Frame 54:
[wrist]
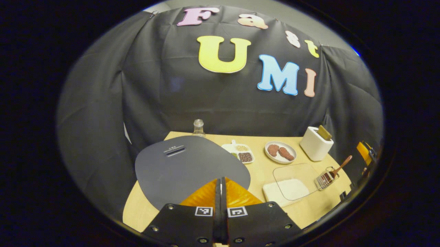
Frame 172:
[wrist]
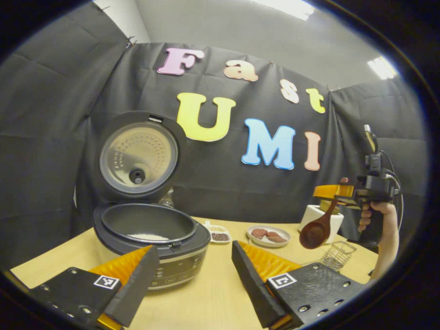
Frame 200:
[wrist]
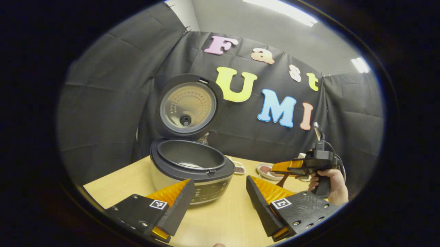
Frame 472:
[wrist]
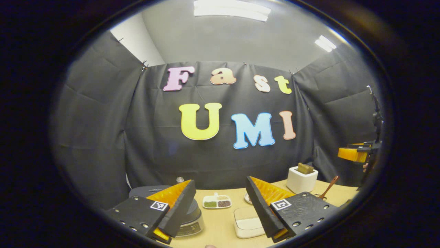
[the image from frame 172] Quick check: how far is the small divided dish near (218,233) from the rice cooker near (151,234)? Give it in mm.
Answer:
364 millimetres
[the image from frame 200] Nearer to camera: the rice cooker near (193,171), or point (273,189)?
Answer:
point (273,189)
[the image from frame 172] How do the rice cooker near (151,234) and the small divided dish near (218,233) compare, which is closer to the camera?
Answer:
the rice cooker
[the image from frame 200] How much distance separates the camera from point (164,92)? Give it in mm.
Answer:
295 millimetres
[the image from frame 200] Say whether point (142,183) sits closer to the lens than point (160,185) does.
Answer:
no
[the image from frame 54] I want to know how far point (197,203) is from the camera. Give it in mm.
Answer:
77 millimetres
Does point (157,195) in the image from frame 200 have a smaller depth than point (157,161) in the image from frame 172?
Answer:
yes
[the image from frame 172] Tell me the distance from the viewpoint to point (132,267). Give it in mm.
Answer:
79 millimetres
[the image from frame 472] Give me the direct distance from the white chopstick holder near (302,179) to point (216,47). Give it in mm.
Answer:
3035 millimetres
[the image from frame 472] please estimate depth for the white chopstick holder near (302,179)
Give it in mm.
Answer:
451 millimetres
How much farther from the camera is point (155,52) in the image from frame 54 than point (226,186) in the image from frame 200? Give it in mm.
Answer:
218 millimetres
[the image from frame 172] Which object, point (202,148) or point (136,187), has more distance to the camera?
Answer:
point (202,148)
